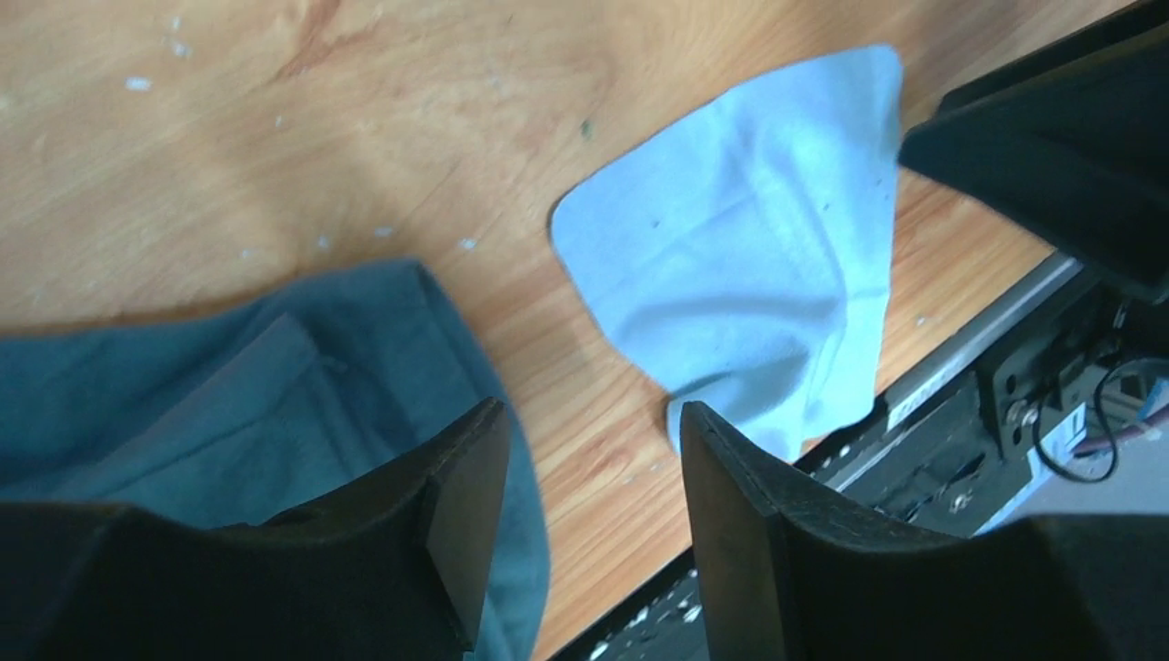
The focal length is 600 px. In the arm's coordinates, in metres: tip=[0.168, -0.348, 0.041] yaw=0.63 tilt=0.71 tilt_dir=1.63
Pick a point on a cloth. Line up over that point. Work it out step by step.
Cloth: at (724, 234)
Where the gripper would land: (547, 368)
Offset right in the picture: about 0.054 m
Offset up in the picture: about 0.039 m
Picture right, in the arm's axes = (cos(yaw), sin(yaw)) = (cos(0.63), sin(0.63)) = (0.808, 0.589)
Picture up, in the arm's axes = (-sin(yaw), cos(yaw)) = (-0.589, 0.808)
Move = offset right * picture right + offset up * picture up = 0.054 * (0.808, 0.589) + 0.039 * (-0.589, 0.808) = (0.021, 0.063) m
Goal = tip + move = (0.168, -0.348) + (0.021, 0.063) = (0.189, -0.285) m
Length of the move = sqrt(0.021^2 + 0.063^2) = 0.066 m
Already lined up (within 0.02 m)? 0.066 >= 0.02, so no
